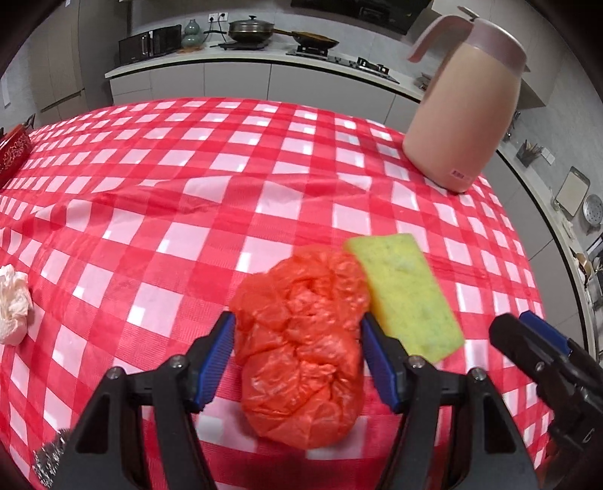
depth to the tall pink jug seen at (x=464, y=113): 17.5 cm
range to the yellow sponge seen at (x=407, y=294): 13.7 cm
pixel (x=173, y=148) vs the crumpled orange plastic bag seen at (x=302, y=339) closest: the crumpled orange plastic bag seen at (x=302, y=339)
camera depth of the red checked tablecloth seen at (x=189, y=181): 17.3 cm
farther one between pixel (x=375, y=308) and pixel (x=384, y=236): pixel (x=384, y=236)
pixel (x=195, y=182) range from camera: 17.4 cm
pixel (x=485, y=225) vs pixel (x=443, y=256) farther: pixel (x=485, y=225)
